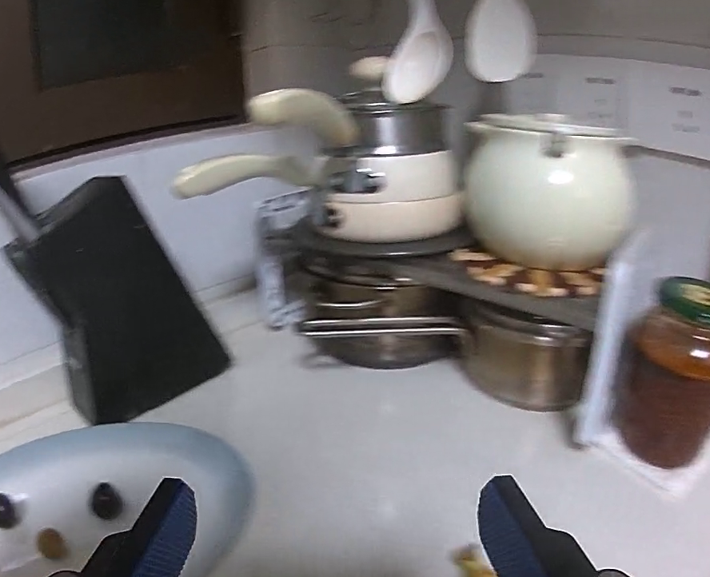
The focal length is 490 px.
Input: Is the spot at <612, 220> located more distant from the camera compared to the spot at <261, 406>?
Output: No.
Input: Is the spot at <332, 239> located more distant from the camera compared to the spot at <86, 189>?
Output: Yes.
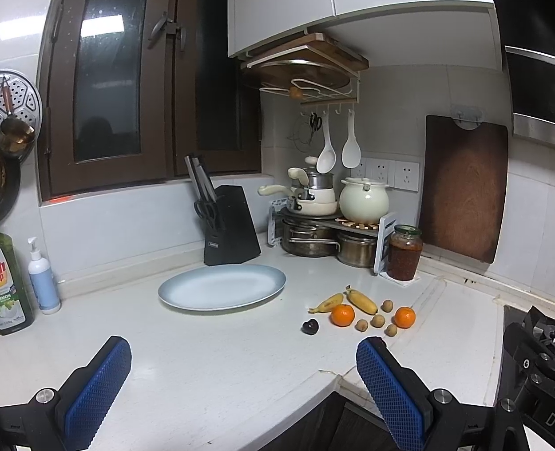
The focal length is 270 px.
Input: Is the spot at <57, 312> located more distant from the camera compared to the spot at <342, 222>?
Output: No.
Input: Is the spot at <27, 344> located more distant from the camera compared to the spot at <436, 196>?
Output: No.
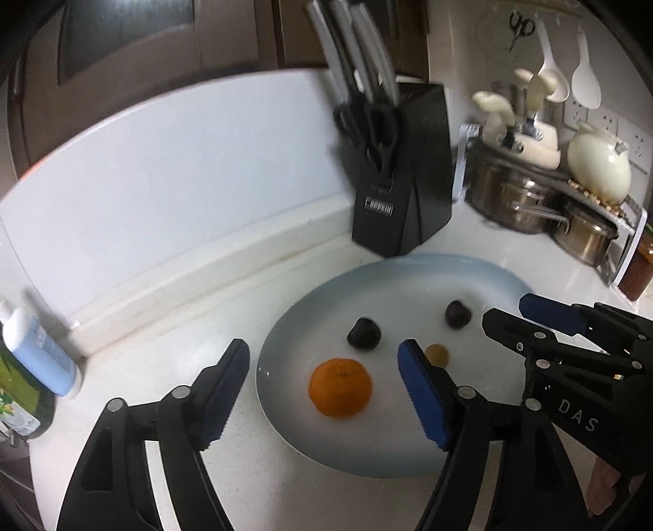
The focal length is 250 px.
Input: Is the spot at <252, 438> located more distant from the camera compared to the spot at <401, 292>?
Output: No.
